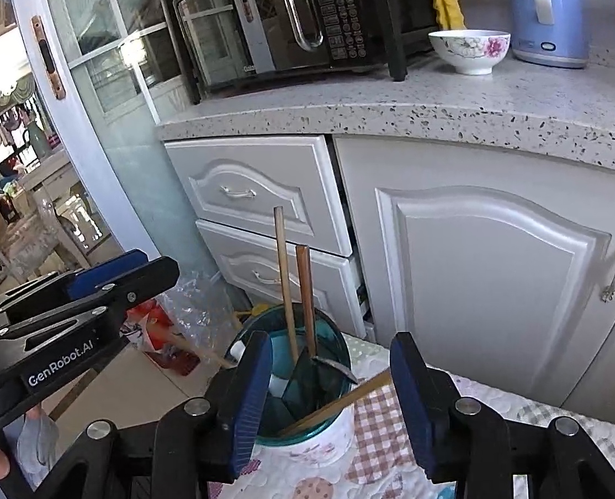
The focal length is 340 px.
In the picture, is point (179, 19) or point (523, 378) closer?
point (523, 378)

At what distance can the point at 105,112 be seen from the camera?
2.091 feet

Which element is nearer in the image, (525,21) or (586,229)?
(586,229)

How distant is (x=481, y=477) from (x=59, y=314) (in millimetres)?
160

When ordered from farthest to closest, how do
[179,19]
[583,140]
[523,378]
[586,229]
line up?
[179,19]
[523,378]
[586,229]
[583,140]

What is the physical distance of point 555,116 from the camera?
0.243 meters

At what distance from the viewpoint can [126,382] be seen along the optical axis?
1.136m

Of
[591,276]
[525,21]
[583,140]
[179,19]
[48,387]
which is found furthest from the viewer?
[179,19]

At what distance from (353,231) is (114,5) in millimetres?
757

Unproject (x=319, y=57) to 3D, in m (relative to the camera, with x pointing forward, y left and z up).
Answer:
(0.475, -0.016, 0.303)

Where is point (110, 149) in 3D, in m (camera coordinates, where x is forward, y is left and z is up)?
(0.671, 0.459, 0.233)

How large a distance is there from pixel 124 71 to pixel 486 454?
0.882 m

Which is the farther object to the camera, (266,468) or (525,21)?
(525,21)

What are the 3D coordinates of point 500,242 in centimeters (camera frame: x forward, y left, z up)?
(38.6, -24.6, 1.0)

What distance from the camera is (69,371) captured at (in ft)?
0.331

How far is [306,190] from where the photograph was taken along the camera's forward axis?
20.64 inches

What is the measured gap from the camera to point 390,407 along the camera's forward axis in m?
0.340

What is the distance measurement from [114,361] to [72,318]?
142.0cm

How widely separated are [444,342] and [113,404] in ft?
3.906

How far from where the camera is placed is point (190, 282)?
70.4 centimetres

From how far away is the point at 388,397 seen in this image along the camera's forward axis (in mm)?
349

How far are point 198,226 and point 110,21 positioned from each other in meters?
0.580

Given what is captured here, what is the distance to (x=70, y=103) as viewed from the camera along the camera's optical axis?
1.777 ft
